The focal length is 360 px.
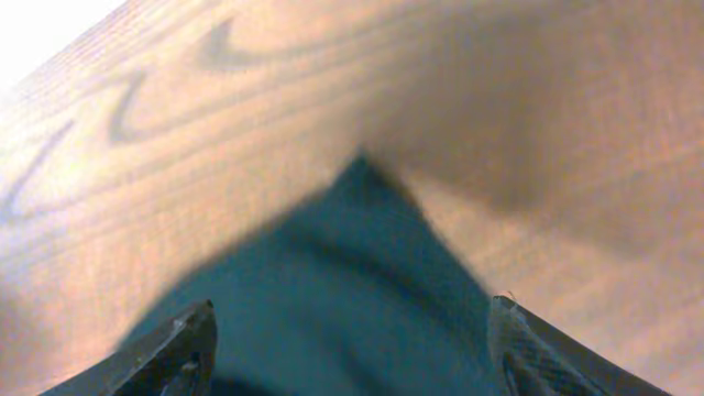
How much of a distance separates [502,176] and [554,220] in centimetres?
2.8

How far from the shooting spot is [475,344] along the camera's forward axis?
157mm

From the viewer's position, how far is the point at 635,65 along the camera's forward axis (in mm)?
144

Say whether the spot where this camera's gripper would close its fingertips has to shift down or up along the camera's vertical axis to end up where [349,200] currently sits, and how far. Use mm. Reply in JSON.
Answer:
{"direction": "up", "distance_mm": 33}

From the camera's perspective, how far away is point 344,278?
0.592 feet

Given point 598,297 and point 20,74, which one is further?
point 20,74

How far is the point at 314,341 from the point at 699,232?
16.9 centimetres

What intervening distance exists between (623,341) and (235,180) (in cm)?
19.9

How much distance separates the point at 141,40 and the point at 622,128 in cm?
28.6

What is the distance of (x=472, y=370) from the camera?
0.157 metres

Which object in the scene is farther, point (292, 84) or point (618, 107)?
point (292, 84)

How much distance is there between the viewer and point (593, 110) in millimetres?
148

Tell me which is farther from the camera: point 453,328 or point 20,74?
point 20,74

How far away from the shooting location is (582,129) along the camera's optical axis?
0.149 metres

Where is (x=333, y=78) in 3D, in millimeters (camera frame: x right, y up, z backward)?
(-8, 63, -191)

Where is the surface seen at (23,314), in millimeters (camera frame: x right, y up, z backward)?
(-244, -88, -265)

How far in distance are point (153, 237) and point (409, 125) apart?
17.4cm

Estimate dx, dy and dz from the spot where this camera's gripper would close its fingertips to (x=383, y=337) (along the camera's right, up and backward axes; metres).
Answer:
(0.017, -0.033, -0.077)

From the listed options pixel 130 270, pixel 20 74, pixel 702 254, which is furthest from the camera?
pixel 20 74

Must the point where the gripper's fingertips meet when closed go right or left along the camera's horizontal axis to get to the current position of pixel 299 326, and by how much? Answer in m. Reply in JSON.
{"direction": "left", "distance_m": 0.026}

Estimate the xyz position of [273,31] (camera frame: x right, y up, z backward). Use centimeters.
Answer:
(-4.4, 9.6, -20.7)

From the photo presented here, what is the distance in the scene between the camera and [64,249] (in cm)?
25.6

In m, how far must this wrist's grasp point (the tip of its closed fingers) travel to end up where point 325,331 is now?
0.094

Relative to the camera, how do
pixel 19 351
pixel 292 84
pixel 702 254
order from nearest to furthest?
1. pixel 702 254
2. pixel 292 84
3. pixel 19 351

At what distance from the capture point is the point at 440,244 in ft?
0.543

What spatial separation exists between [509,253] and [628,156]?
0.198 feet

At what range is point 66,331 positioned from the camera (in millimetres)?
248
